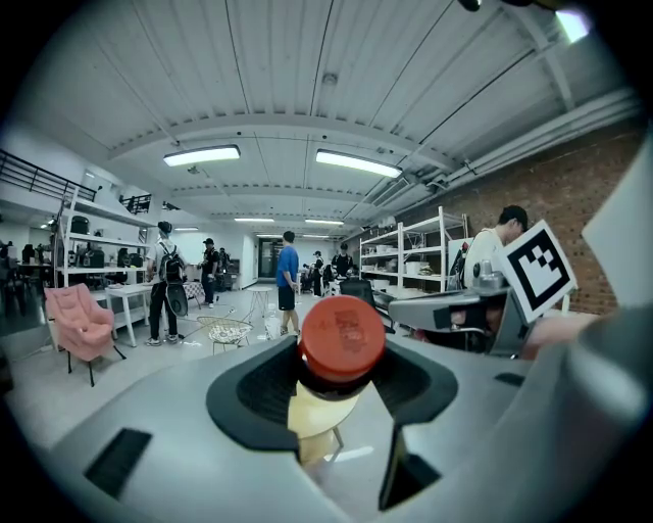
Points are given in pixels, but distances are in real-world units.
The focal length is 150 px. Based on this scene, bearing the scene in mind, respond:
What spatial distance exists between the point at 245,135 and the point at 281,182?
4.589 feet

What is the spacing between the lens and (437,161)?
1.743 m

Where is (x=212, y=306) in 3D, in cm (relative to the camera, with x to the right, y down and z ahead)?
(-285.0, 113.7, 314.9)

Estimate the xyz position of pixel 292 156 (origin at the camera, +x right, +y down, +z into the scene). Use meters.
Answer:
(-0.602, -1.681, 2.183)

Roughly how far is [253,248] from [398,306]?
6015 millimetres

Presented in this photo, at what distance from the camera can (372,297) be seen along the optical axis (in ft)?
6.607

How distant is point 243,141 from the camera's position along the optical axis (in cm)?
170.8

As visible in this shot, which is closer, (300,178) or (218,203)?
(300,178)

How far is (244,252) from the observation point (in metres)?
4.962

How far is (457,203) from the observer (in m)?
2.081

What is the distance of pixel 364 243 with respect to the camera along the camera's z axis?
420.8 centimetres

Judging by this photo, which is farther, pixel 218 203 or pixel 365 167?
pixel 218 203

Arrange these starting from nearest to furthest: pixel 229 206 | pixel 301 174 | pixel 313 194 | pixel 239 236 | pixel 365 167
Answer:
pixel 365 167 < pixel 301 174 < pixel 313 194 < pixel 229 206 < pixel 239 236

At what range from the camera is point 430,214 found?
270.4cm

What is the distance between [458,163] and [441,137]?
74.8 cm

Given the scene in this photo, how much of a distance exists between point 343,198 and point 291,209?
1883 mm

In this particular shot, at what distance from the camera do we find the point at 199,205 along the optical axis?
3660mm
